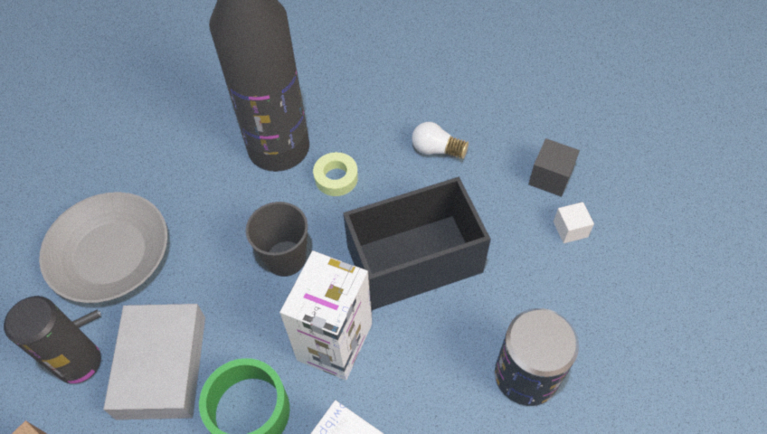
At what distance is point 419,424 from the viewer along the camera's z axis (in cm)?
78.6

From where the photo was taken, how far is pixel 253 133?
901 mm

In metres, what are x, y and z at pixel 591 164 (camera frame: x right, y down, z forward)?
(0.285, -0.072, 0.965)

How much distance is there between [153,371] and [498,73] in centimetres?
63.6

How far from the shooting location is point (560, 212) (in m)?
0.887

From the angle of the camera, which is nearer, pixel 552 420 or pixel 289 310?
pixel 289 310

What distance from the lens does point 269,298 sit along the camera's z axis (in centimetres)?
86.9

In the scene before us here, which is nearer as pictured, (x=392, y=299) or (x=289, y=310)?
(x=289, y=310)

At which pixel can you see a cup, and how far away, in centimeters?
(279, 236), 89.6 centimeters

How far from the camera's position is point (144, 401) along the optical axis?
76.3 cm

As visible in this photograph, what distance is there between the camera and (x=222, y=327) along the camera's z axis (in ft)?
2.790

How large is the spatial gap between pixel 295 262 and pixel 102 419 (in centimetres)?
27.8

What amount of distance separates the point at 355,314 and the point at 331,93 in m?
0.413

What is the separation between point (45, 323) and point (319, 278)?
279 mm

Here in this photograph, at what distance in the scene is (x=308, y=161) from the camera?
976mm

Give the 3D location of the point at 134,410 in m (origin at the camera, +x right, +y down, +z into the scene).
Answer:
(-0.270, 0.210, 0.766)

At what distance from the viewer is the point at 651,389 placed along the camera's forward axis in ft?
2.631

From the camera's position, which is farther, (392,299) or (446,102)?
(446,102)

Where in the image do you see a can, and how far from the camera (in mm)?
(535, 356), 710 mm
